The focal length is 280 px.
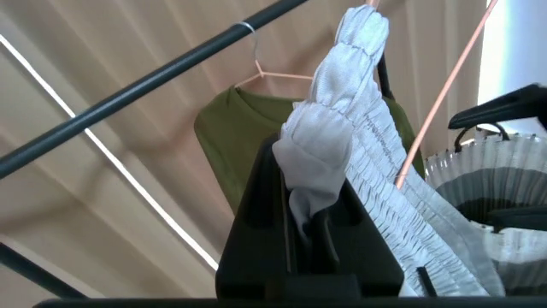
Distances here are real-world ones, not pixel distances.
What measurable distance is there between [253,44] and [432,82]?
27.87 inches

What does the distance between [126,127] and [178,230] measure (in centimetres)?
27.3

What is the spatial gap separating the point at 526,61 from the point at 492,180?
56.7cm

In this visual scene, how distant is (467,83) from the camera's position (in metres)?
1.09

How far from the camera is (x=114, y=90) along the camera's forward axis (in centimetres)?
47.1

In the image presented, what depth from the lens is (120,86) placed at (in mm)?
473

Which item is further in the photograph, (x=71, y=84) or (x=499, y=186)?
(x=499, y=186)

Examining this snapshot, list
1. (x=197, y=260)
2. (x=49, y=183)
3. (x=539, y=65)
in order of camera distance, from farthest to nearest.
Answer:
(x=539, y=65) → (x=197, y=260) → (x=49, y=183)

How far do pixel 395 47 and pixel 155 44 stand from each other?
0.64 m

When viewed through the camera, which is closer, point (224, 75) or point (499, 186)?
point (224, 75)

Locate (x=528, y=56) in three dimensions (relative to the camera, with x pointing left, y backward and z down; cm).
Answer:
(-99.9, -106.5, -37.8)

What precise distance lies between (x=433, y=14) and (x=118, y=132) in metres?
0.90

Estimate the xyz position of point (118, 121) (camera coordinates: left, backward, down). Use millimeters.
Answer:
(265, -488, -57)

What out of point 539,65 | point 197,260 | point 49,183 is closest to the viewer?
point 49,183

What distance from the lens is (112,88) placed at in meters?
0.47

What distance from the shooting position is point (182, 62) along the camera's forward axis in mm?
325

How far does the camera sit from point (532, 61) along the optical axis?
107.3 centimetres

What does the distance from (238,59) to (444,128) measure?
101.4 cm

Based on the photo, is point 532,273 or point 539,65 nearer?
point 532,273

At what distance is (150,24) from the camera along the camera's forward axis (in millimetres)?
462

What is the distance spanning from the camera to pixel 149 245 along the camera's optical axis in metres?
0.61

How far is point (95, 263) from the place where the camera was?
0.57 metres

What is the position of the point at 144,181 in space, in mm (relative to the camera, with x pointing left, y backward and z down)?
(250, -557, 55)
